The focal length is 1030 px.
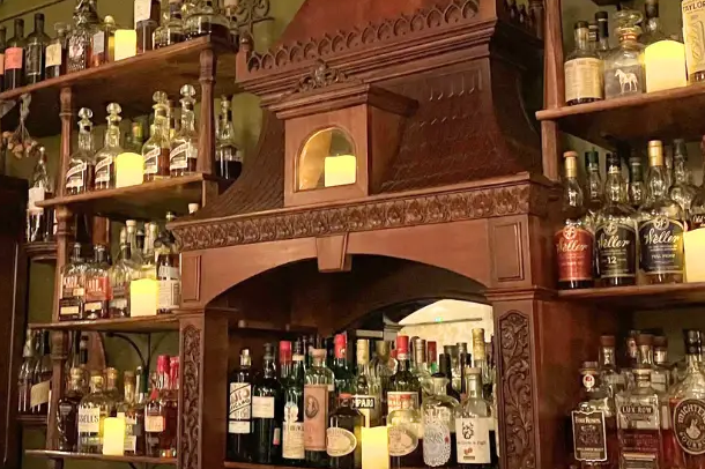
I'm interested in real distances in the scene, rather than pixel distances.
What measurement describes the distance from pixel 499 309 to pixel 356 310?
77 centimetres

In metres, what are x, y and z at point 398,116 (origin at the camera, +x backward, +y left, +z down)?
(-2.65, -0.12, -0.30)

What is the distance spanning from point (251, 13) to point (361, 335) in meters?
1.17

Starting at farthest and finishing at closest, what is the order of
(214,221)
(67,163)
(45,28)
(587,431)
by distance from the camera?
1. (45,28)
2. (67,163)
3. (214,221)
4. (587,431)

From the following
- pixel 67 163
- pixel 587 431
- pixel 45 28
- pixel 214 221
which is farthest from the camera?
pixel 45 28

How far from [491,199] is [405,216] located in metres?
0.23

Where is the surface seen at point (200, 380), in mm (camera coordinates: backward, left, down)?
(-2790, 417, 400)

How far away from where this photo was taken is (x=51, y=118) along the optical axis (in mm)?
3787

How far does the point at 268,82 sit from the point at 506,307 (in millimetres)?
990

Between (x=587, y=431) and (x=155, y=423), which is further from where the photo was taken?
(x=155, y=423)

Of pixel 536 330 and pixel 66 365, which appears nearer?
pixel 536 330

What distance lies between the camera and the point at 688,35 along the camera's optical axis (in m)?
2.24

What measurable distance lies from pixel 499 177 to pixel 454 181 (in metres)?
0.14

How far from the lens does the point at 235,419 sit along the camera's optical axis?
2.84 m

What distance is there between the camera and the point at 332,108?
2597 mm

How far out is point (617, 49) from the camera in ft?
7.82

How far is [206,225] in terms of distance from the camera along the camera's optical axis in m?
2.82

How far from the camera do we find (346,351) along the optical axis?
2.87m

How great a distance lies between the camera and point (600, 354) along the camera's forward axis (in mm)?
2447

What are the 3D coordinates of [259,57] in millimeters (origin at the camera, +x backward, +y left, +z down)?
(-2857, 262, -498)

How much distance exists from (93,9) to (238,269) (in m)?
1.34

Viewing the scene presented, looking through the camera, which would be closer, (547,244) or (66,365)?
(547,244)

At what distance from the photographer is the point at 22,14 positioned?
4.10m
